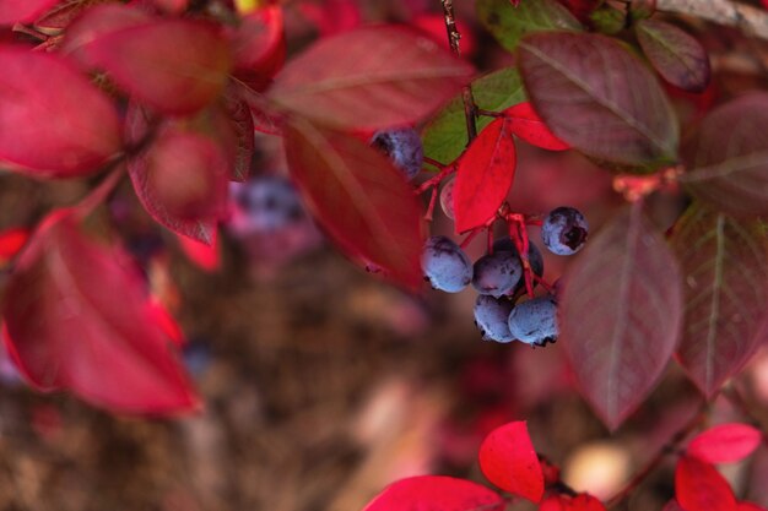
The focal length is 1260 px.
Please estimate the real-world length of the blurred red leaf at (622, 314), taking its longest visible dimension.
A) 4.3cm B) 2.0cm
A)
Teleop here, how wide is the blurred red leaf at (622, 314) so I can set the jaws?
A) 2.3cm B) 4.2cm C) 7.4cm
A)
In this picture, how far from the camera is the cluster of blueberries?
A) 44.8cm B) 109.8cm C) 28.6cm D) 70.2cm
C)
